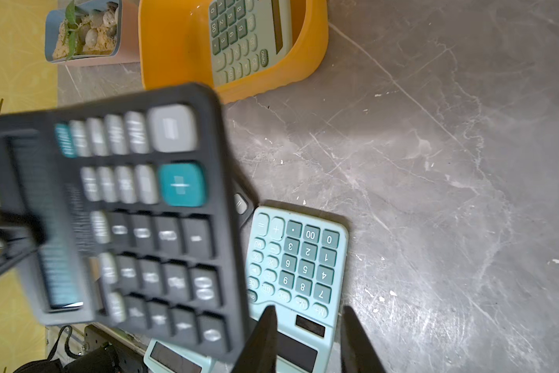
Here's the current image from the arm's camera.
In 3D, how far are the fingertips from the light-blue calculator @ column 296, row 253 (centimeters)? Answer in JSON. -> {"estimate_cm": 19.3}
Horizontally speaking, is the black calculator @ column 114, row 169 right of the tool tip? Answer in JSON. -> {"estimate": false}
How far does the hand have to reach forward to get level with the black calculator @ column 114, row 169 (centimeters)? Answer in JSON. -> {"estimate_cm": 5.0}
What's the gripper-frame vertical offset between the gripper's line and the black calculator @ column 114, row 169 (centimeters)? Answer in JSON. Use signs: + is up. -> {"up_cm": 3.1}
